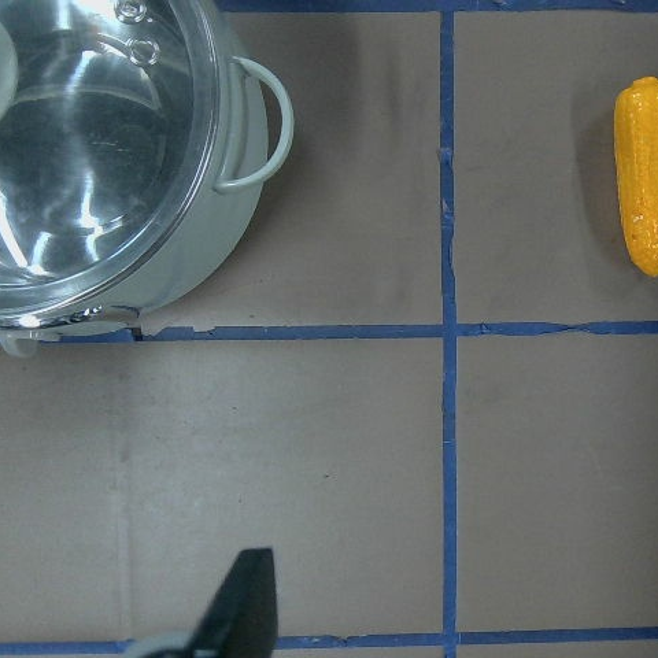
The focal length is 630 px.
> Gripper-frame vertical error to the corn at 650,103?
0.186 metres up
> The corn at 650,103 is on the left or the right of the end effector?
Right
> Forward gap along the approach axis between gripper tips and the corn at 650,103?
About 0.288 metres
